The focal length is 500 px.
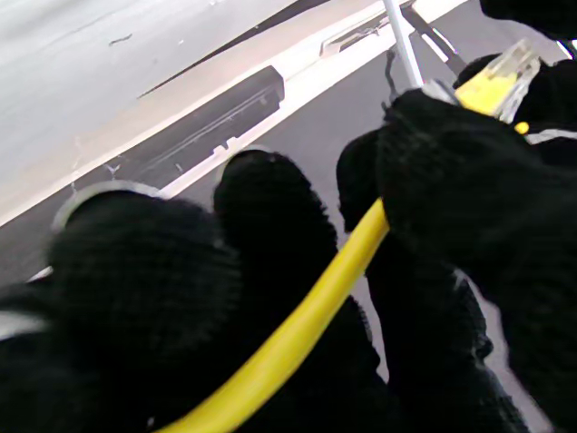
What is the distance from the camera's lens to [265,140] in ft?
1.835

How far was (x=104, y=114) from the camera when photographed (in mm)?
467

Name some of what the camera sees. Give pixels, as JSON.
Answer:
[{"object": "yellow Ethernet cable", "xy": [278, 348]}]

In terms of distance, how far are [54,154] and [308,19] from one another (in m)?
0.345

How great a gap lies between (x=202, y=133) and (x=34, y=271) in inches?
7.66

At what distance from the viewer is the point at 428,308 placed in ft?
0.327

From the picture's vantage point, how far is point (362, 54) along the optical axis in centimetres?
66.2

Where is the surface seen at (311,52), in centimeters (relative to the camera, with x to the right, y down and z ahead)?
(3.1, -20.7, 62.3)

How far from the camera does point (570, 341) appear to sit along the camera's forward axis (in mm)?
48

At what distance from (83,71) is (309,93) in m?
0.291

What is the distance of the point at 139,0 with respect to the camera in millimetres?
336

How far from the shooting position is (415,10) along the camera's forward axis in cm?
75.6

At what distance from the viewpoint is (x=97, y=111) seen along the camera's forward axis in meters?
0.452

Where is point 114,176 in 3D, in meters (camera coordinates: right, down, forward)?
(-0.154, -0.037, 0.488)
